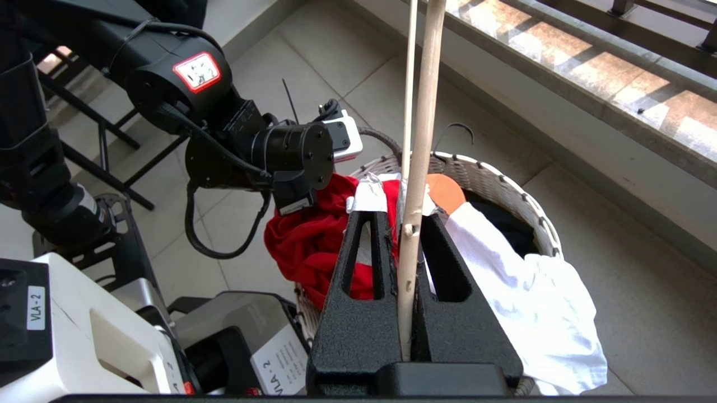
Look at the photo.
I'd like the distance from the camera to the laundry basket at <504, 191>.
roughly 0.495 m

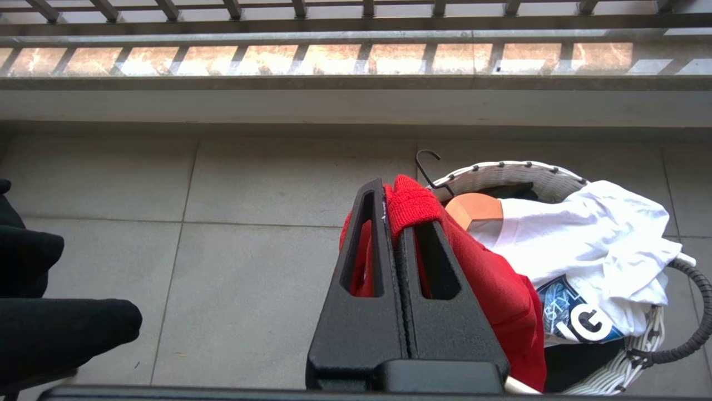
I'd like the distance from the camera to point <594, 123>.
roughly 0.823 m

